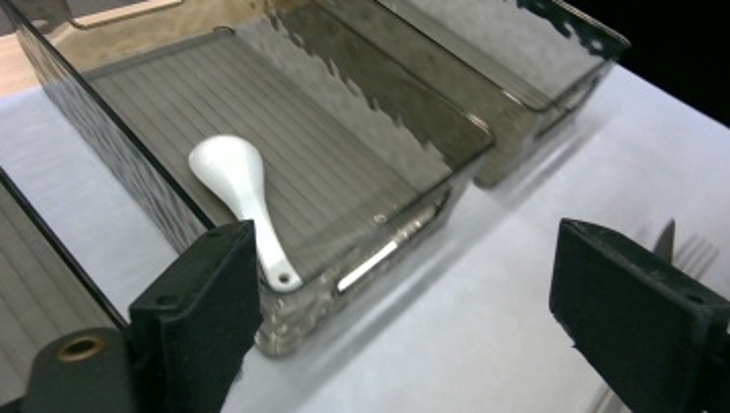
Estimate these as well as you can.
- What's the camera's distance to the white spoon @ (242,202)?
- Approximately 256 millimetres
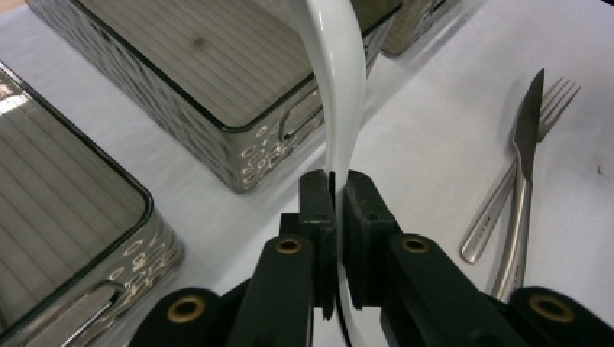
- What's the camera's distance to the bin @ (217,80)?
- Approximately 250 millimetres
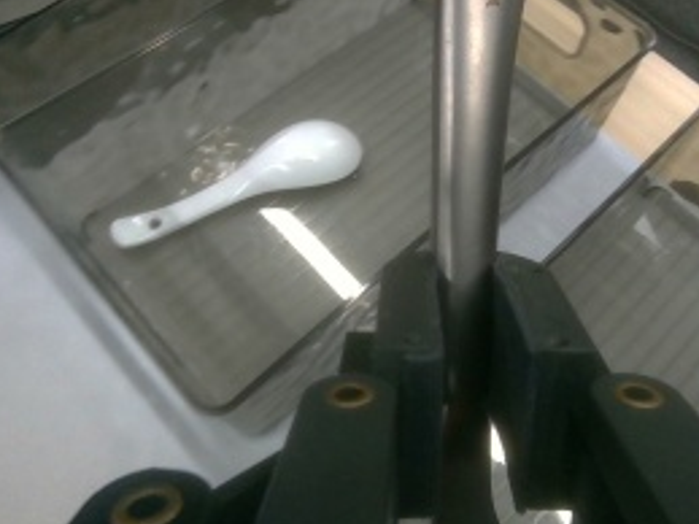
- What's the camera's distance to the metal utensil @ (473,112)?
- Approximately 88 millimetres
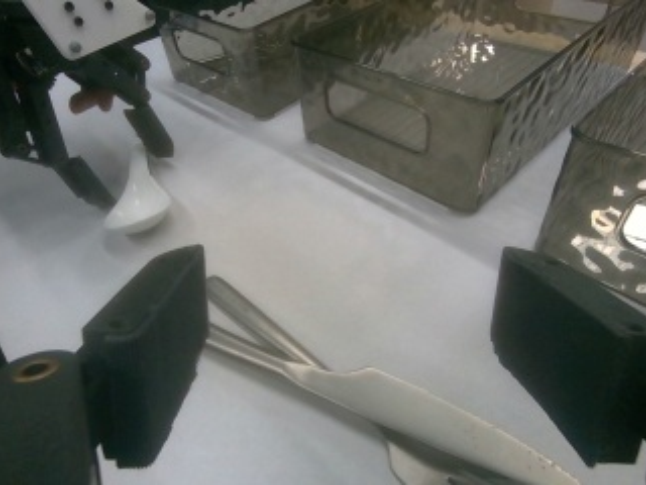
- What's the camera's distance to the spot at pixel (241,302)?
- Approximately 236 millimetres
